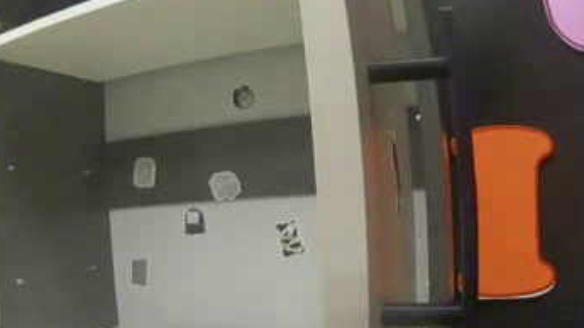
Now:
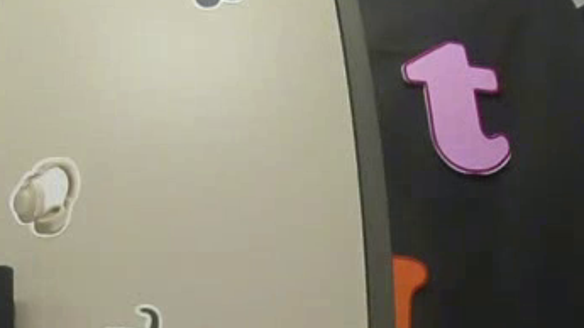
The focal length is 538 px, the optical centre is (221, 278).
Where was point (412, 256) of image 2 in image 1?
[535, 127]
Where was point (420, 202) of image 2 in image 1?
[538, 80]
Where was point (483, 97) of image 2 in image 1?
out of view
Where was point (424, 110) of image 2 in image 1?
out of view
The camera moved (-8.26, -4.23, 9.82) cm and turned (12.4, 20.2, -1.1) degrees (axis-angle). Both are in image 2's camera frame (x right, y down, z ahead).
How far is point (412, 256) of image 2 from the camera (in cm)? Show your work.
In image 1: (535, 127)
Lens distortion: too large to triangulate
Depth by eye ≈ 85.5 cm
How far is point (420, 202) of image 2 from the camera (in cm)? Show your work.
In image 1: (538, 80)
Lens distortion: too large to triangulate
Depth by eye ≈ 85.9 cm
